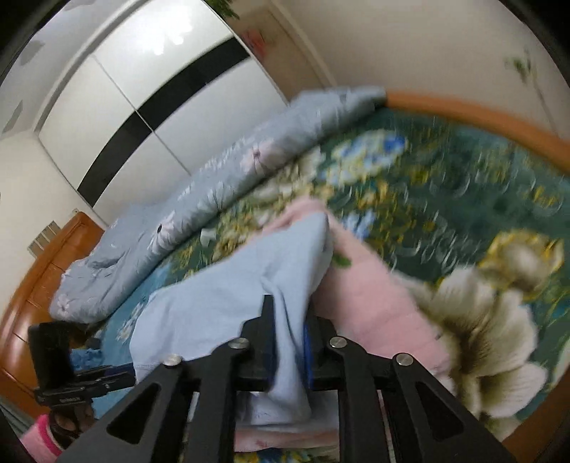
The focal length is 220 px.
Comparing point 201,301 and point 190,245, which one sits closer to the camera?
point 201,301

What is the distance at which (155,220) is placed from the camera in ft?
3.135

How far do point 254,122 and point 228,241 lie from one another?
1.491 metres

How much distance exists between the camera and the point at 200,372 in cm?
6.6

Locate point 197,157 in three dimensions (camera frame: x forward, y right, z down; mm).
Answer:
(1647, -735, -722)

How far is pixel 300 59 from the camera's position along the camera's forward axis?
7.920ft

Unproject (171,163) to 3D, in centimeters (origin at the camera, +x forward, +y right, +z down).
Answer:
(160.5, -96.3, -68.1)

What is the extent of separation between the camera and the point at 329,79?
8.135 ft

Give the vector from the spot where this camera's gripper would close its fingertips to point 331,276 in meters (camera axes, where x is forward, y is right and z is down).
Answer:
(0.019, 0.032, -0.013)

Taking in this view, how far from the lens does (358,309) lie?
12.6 cm

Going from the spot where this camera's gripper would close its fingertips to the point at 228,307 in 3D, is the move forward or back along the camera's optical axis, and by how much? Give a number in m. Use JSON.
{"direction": "forward", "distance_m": 0.041}

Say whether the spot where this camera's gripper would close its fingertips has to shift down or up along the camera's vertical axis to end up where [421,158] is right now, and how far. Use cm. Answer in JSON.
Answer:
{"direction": "up", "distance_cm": 17.8}

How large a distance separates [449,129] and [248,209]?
507mm

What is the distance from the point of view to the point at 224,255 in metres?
0.460

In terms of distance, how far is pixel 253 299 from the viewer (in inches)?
6.22

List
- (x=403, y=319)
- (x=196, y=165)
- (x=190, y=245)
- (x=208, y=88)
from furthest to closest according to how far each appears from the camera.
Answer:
(x=196, y=165) > (x=208, y=88) > (x=190, y=245) > (x=403, y=319)

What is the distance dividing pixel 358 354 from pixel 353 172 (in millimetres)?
369

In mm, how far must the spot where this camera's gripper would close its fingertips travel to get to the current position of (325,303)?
28

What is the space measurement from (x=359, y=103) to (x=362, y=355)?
2.108 ft

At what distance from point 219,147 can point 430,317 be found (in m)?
1.850

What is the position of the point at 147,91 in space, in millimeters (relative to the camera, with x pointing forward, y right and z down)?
(1186, -1111, -1238)

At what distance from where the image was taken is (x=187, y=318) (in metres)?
0.191

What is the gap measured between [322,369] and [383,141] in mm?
460

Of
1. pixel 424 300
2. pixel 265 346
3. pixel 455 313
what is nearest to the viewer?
pixel 265 346

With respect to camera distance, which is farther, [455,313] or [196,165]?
[196,165]

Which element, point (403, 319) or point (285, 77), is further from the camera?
point (285, 77)

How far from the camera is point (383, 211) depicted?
0.276 metres
